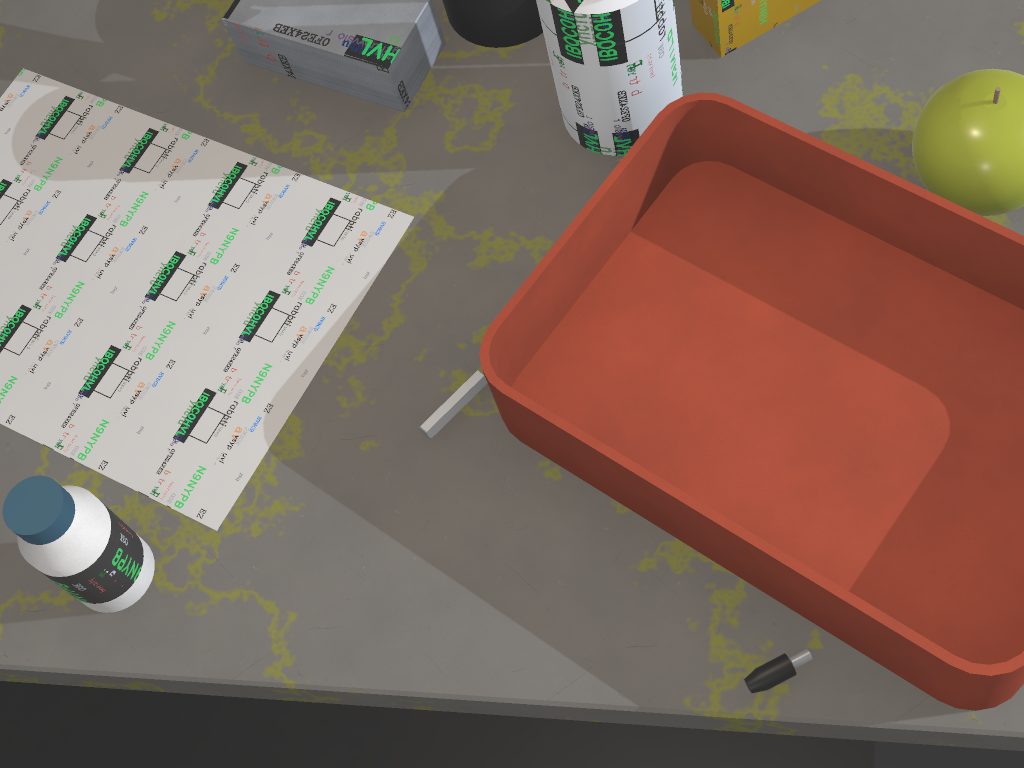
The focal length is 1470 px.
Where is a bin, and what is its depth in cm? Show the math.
Location: (794, 384)
Edges: (719, 564), (945, 199)
Apparent size = √((945 − 719)² + (564 − 199)²) = 429 px
Real size ≈ 21.0 cm
Distance = focal length × real size / apparent size = 1470 × 21.0 / 429 = 72.0 cm
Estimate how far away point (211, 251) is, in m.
0.854
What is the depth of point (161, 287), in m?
0.849
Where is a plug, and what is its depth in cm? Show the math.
Location: (776, 671)
Edges: (747, 686), (811, 653)
Apparent size = √((811 − 747)² + (686 − 653)²) = 72 px
Real size ≈ 3.4 cm
Distance = focal length × real size / apparent size = 1470 × 3.4 / 72 = 69.4 cm
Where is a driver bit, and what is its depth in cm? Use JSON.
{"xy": [453, 404], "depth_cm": 77.3}
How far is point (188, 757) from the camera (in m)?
1.630
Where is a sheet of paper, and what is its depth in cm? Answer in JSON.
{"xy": [165, 292], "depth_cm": 84.7}
